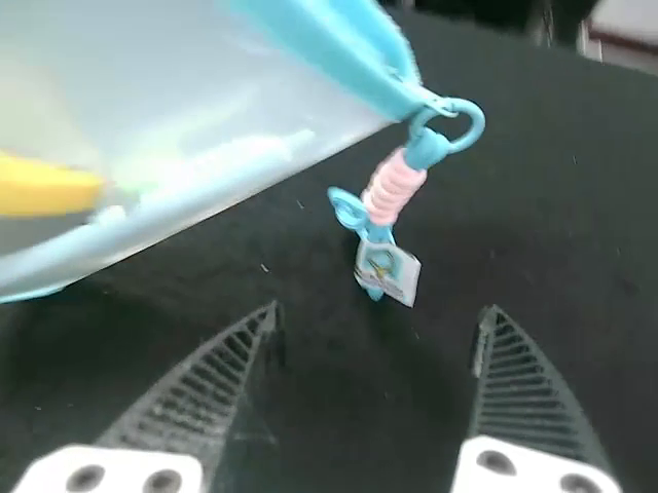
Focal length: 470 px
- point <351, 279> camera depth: 241 mm
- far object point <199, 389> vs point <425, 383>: point <425, 383>
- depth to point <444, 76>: 314 mm
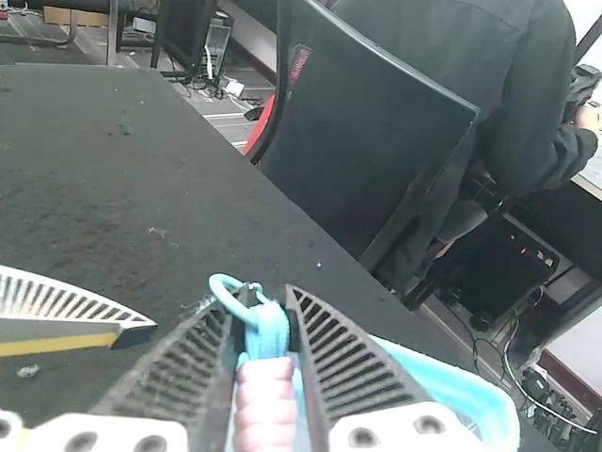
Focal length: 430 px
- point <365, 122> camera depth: 739 mm
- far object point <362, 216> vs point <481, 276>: point <481, 276>
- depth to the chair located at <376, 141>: 740 mm
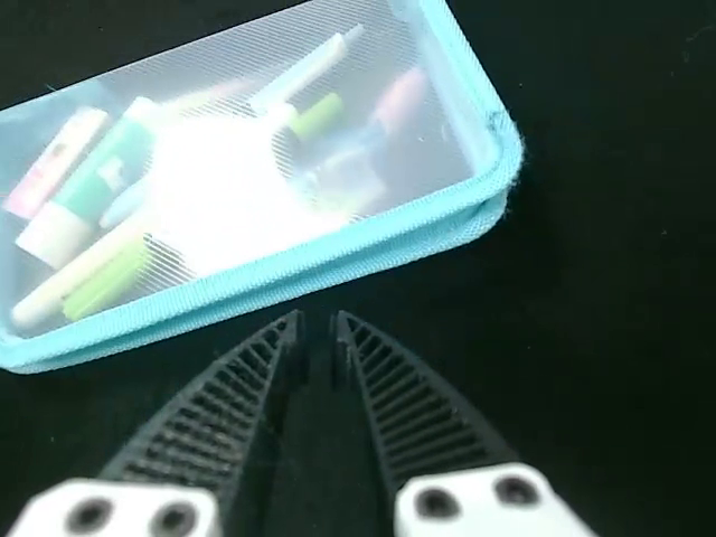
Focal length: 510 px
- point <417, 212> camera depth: 185 mm
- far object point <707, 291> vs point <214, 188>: point <214, 188>
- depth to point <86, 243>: 220 mm
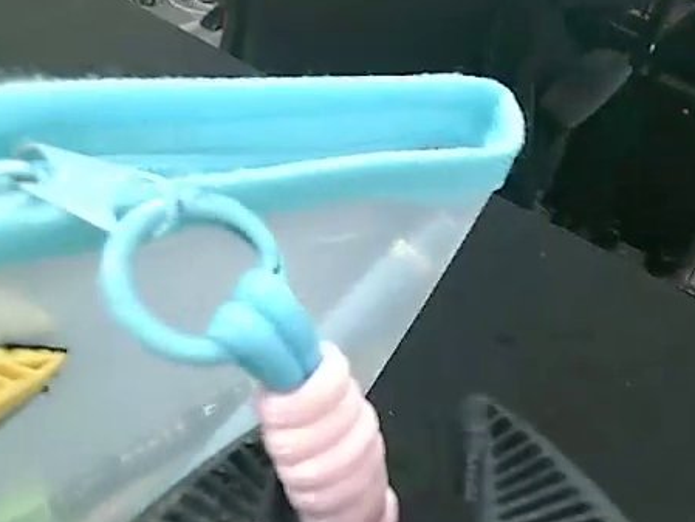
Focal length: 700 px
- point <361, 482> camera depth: 103 mm
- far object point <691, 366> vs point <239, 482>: point <691, 366>
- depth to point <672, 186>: 1497 mm
